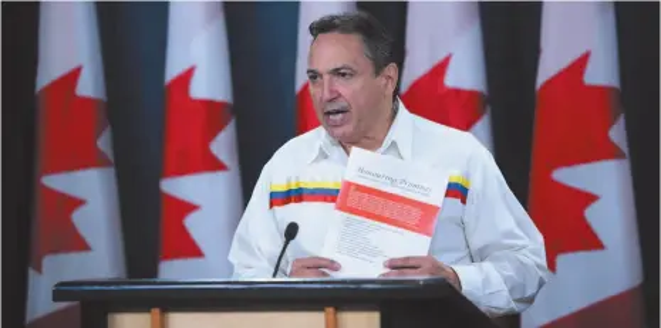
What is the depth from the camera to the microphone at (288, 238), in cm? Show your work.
Edges: (294, 221), (275, 277)
Actual size across the view ≈ 12.5 cm
Size in pixels = √((294 - 275)² + (277 - 221)²) = 59 px
Focal length ≈ 2240 px
Distance = focal length × actual size / size in pixels = 2240 × 12.5 / 59 = 474.6 cm
